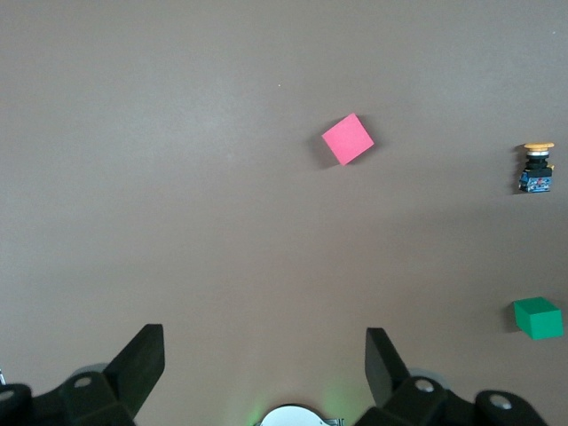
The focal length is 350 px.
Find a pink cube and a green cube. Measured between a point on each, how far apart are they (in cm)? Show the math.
Pink cube: pixel (348, 139), depth ≈ 54.2 cm
Green cube: pixel (539, 319), depth ≈ 58.2 cm
Offset in the image plane ≈ 44.6 cm
Depth offset = 58.2 − 54.2 = 4.0 cm
Straight-line distance = √(offset in the image plane² + depth offset²) = √(44.6² + 4.0²) = 44.8 cm
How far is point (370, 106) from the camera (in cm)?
57.8
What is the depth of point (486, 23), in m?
0.534
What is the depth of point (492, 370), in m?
0.659
